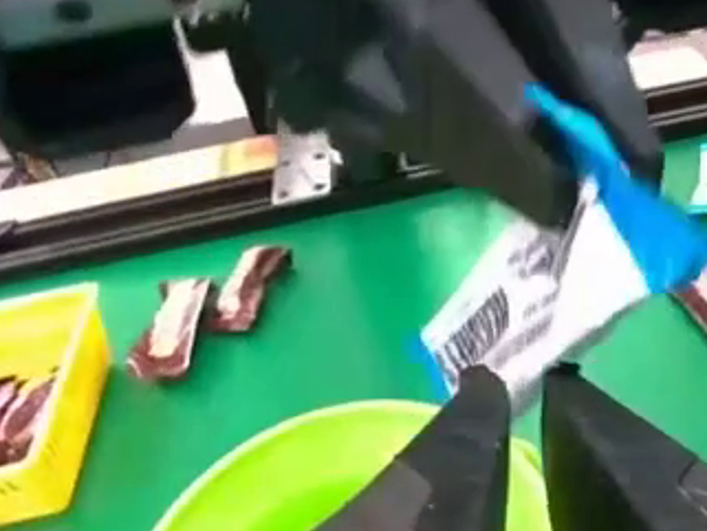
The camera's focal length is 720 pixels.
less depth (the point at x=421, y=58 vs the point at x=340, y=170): the point at x=421, y=58
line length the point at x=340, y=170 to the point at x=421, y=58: 51.7 cm
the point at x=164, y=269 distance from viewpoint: 60.3 cm
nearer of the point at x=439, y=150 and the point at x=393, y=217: the point at x=439, y=150
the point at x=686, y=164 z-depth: 55.2 cm
